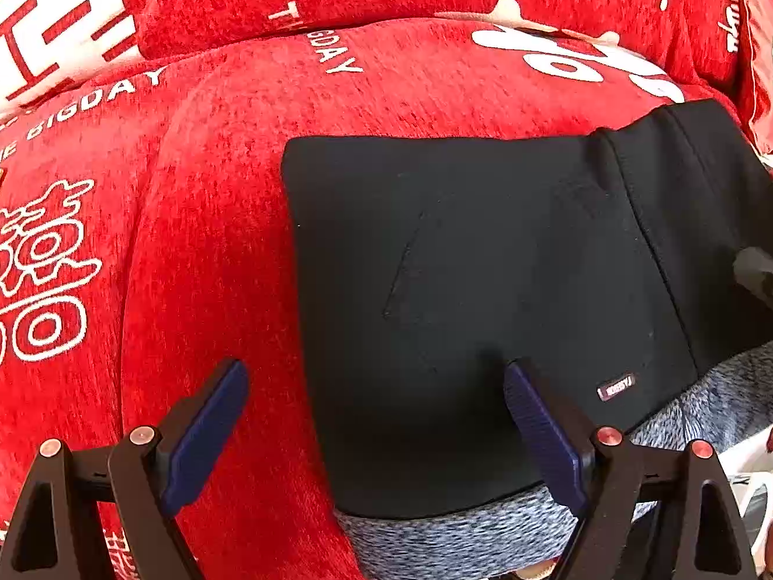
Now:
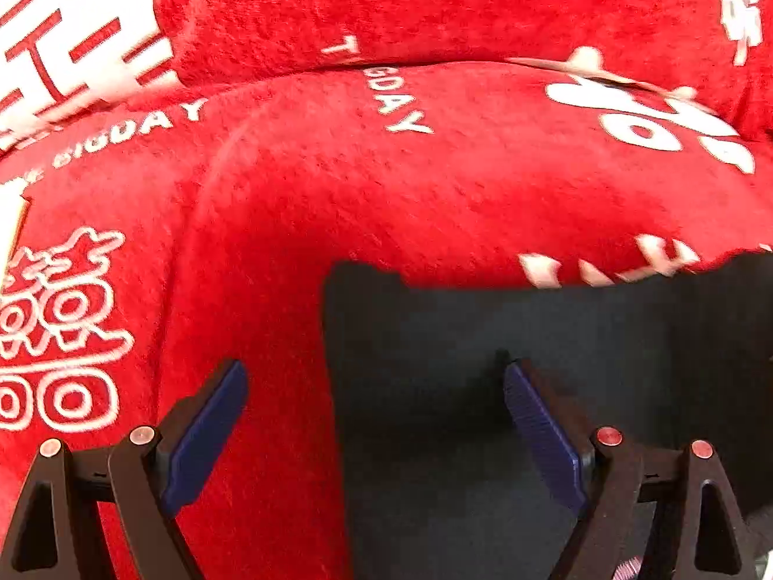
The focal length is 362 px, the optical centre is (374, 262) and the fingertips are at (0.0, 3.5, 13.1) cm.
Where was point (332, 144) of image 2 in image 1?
[278, 88]
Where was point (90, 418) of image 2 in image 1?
[60, 342]
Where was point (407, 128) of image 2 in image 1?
[343, 70]
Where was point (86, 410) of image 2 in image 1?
[56, 335]
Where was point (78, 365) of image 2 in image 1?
[50, 295]
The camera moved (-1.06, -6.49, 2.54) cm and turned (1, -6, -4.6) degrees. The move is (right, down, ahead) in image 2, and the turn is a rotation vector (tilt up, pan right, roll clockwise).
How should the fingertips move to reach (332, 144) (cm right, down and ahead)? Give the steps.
Match in image 1: (278, 88)
Lens distortion: too large to triangulate
Depth ≈ 27.8 cm
Right of the camera ≈ -3.4 cm
Down from the camera ≈ -9.5 cm
From the fingertips = (right, down, depth) − fingertips = (-3.4, -9.5, 27.8) − (0.0, 3.5, 13.1) = (-3.4, -13.0, 14.7) cm
If I closed now, would that point be between the fingertips? no
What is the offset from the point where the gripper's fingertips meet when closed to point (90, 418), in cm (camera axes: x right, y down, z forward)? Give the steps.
Match in image 1: (60, 342)
Lens distortion: too large to triangulate
Depth ≈ 17.5 cm
Right of the camera ≈ -19.7 cm
Down from the camera ≈ 10.8 cm
From the fingertips = (right, down, depth) − fingertips = (-19.7, 10.8, 17.5) − (0.0, 3.5, 13.1) = (-19.7, 7.3, 4.4) cm
If I closed now, would that point be between the fingertips? no
